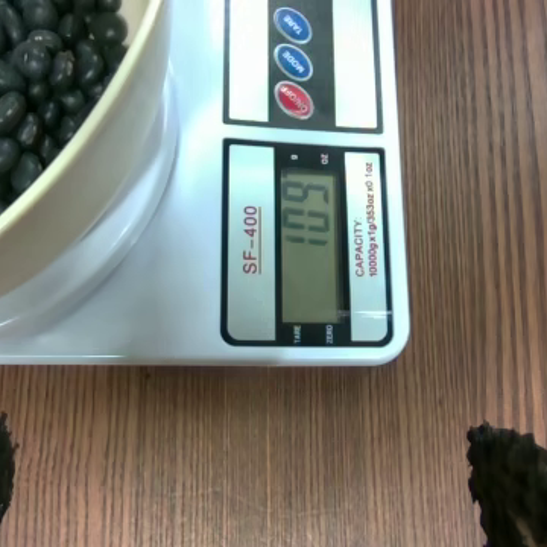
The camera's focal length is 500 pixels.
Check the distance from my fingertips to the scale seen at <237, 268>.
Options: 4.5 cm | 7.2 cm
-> 7.2 cm
